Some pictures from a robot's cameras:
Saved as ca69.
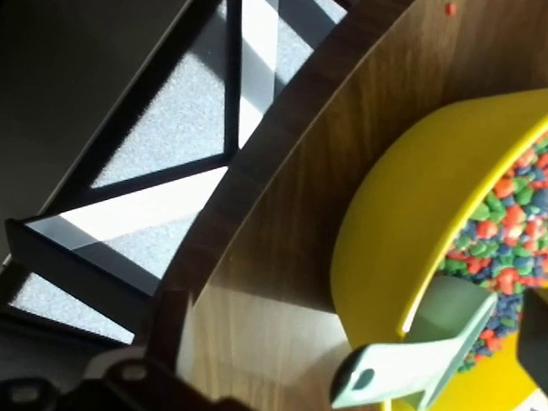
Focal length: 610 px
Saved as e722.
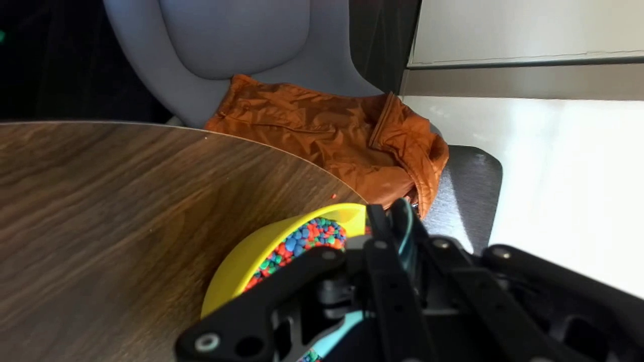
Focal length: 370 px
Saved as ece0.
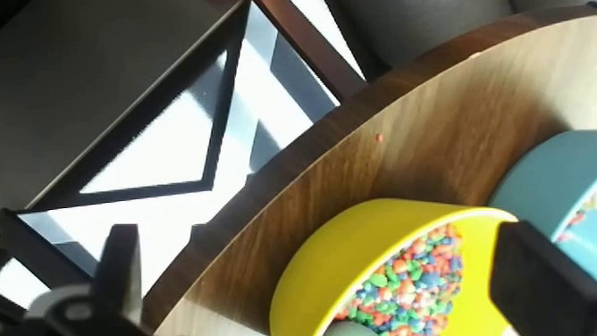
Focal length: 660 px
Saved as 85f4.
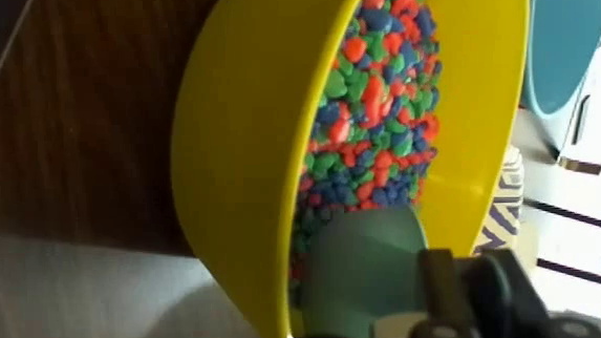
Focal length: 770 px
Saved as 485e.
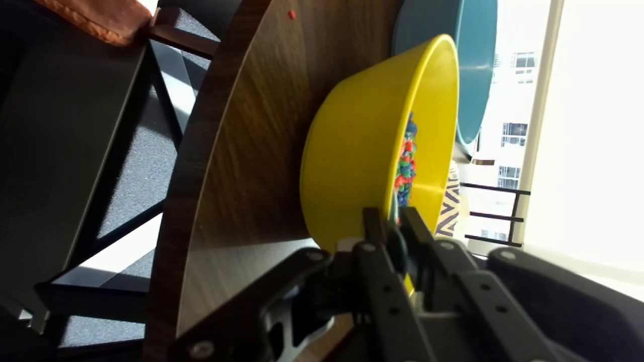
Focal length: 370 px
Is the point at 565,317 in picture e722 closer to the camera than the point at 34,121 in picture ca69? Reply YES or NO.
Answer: YES
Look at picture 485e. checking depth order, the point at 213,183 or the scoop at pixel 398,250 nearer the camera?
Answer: the scoop at pixel 398,250
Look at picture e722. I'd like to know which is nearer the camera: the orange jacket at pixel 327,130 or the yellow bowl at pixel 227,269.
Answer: the yellow bowl
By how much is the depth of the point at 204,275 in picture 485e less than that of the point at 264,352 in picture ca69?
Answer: 89 mm
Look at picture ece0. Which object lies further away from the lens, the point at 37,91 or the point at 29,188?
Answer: the point at 37,91
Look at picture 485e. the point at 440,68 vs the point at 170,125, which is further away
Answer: the point at 170,125
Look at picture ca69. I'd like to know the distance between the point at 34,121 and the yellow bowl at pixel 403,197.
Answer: 651 mm
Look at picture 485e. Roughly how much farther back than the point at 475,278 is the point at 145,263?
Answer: 481 mm
